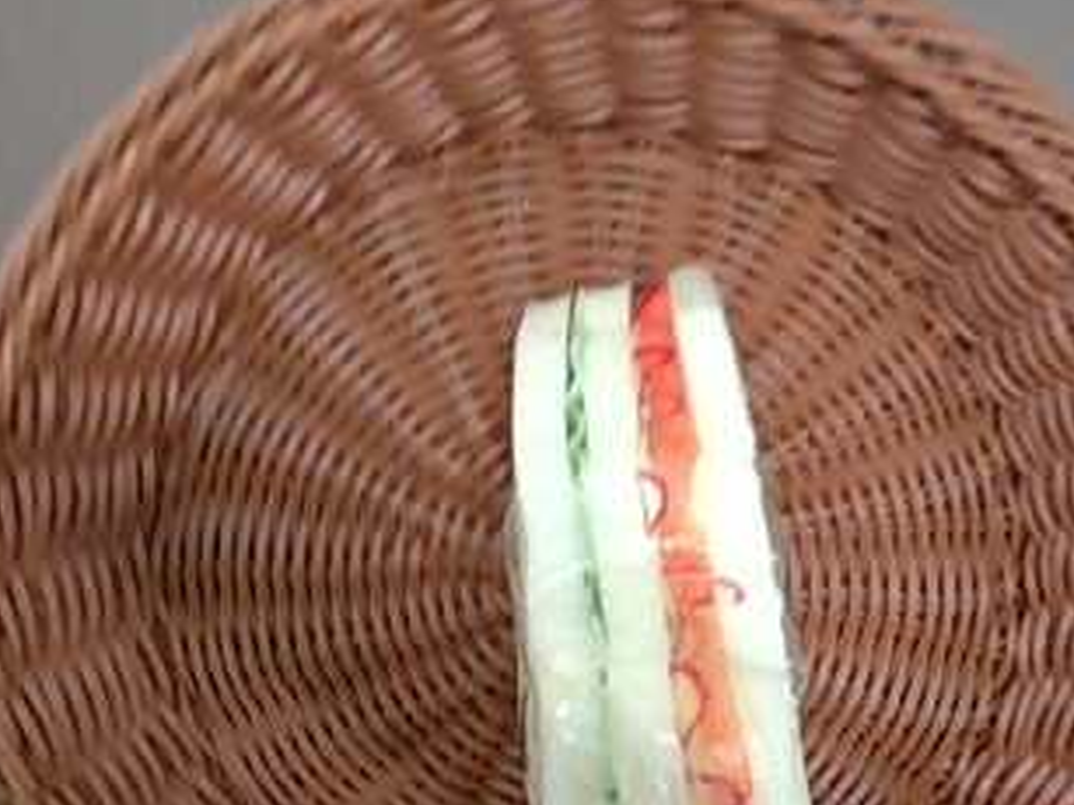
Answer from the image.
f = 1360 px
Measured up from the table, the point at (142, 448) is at 0.016 m.
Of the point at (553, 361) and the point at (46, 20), the point at (46, 20) is lower.
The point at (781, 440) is 0.019 m above the table.
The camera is 0.352 m above the table.
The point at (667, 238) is 0.018 m above the table.
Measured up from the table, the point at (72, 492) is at 0.032 m.
